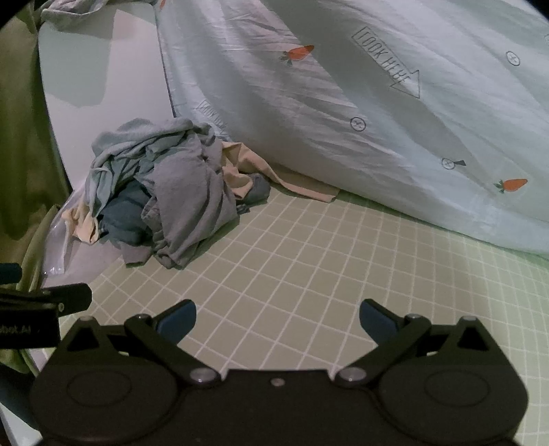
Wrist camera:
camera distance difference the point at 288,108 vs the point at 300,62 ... 2.7 inches
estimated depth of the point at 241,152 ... 23.6 inches
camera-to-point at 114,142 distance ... 14.8 inches
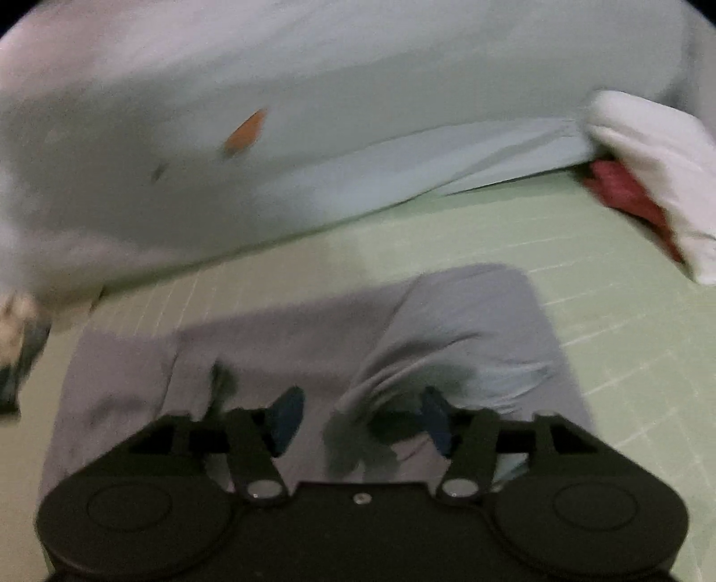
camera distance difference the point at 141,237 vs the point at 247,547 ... 13.2 inches
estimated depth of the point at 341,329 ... 10.9 inches
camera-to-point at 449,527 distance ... 1.8 inches
